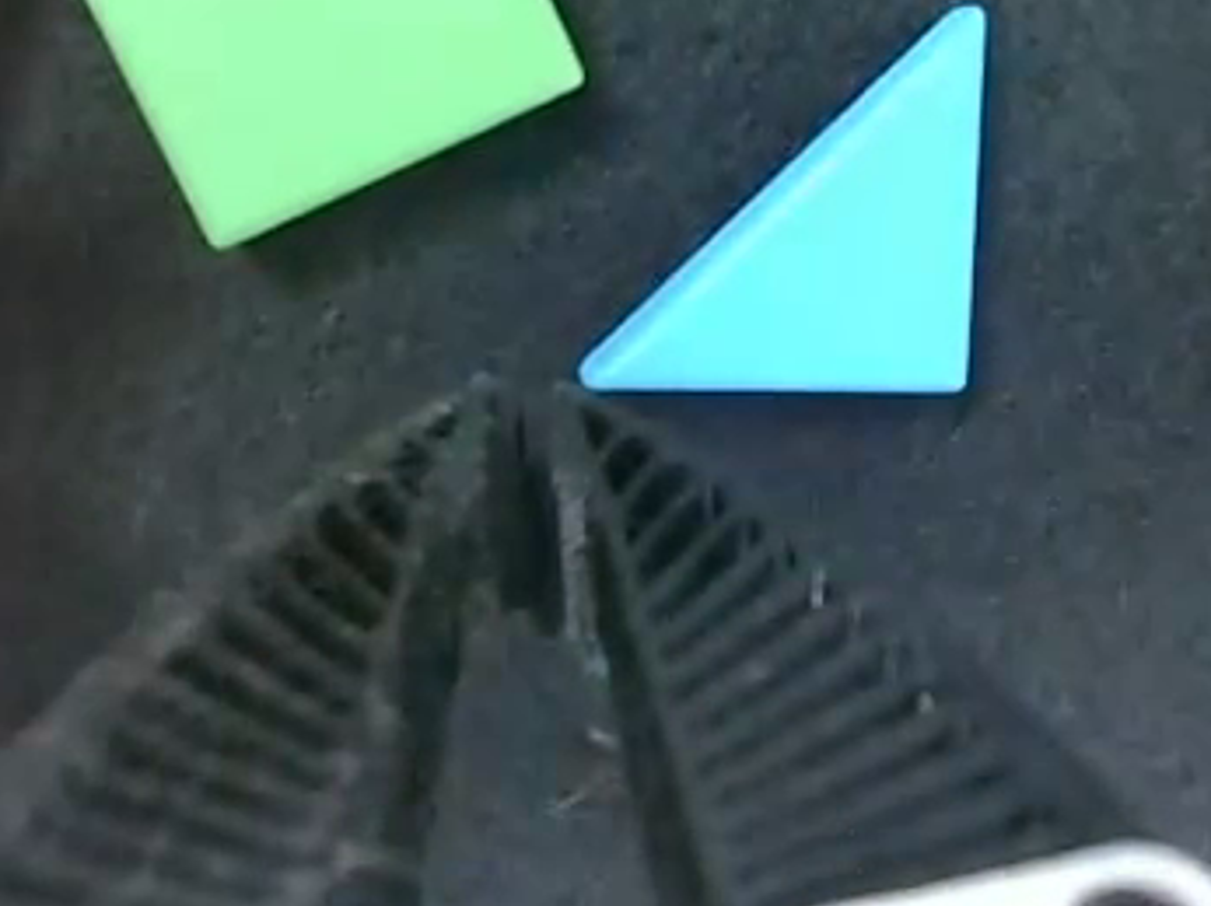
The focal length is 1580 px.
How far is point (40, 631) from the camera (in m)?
0.15
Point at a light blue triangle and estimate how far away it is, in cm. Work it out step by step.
Pixel: (834, 281)
Opposite edges: (771, 184), (964, 387)
Apparent size = √((964 - 771)² + (387 - 184)²) = 280 px
Actual size ≈ 2.5 cm
Depth = focal length × actual size / apparent size = 1580 × 2.5 / 280 = 14.1 cm
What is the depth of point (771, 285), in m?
0.14
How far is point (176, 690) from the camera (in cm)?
9.1
